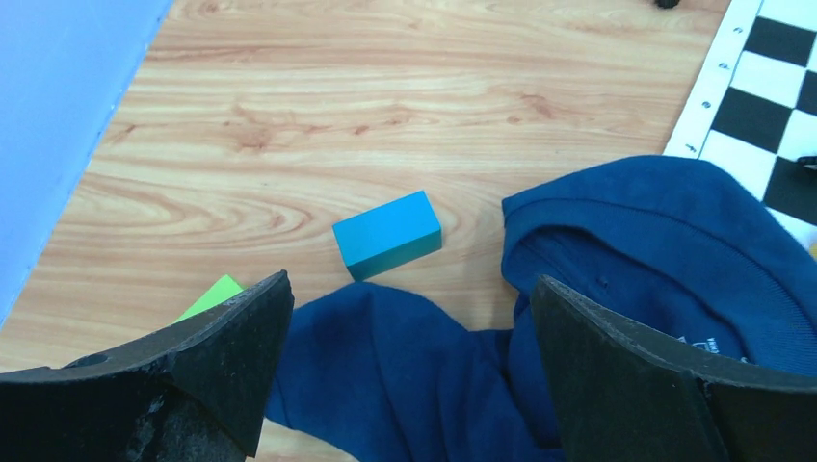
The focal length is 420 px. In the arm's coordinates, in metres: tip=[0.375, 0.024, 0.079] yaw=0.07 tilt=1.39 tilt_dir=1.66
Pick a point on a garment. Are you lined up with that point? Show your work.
Garment: at (409, 389)
Going straight down, the gripper lands at: (421, 317)
Error right in the image ≈ -0.005 m
Error up in the image ≈ -0.029 m
Image right, in the arm's axes = (cos(yaw), sin(yaw)) = (cos(0.07), sin(0.07)) = (0.998, 0.070)
Image up, in the arm's axes = (-sin(yaw), cos(yaw)) = (-0.070, 0.998)
Move = error right * image right + error up * image up = -0.005 * (0.998, 0.070) + (-0.029) * (-0.070, 0.998) = (-0.003, -0.029) m
Target = tip + move = (0.375, 0.024) + (-0.003, -0.029) = (0.372, -0.005) m
Length of the move = sqrt((-0.003)^2 + (-0.029)^2) = 0.029 m
Lined up (within 0.02 m)? 0.029 >= 0.02, so no
